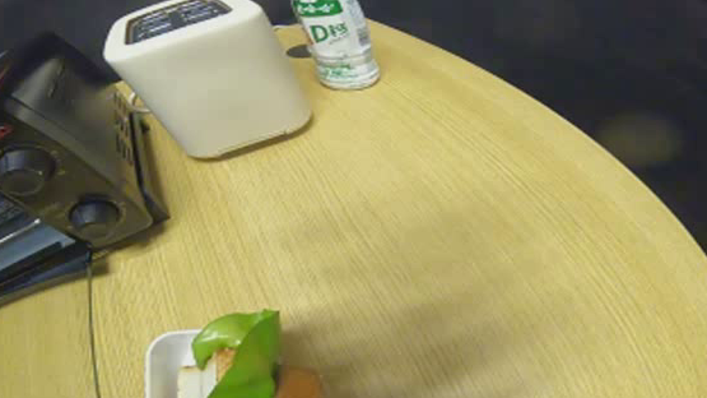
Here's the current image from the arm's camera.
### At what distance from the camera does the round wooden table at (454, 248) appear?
approximately 284 mm

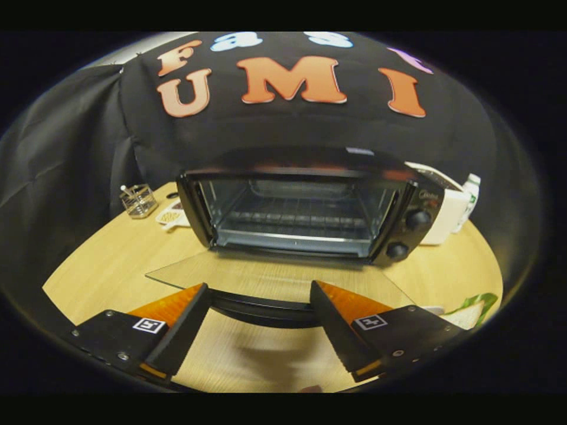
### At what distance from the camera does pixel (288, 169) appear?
approximately 240 mm

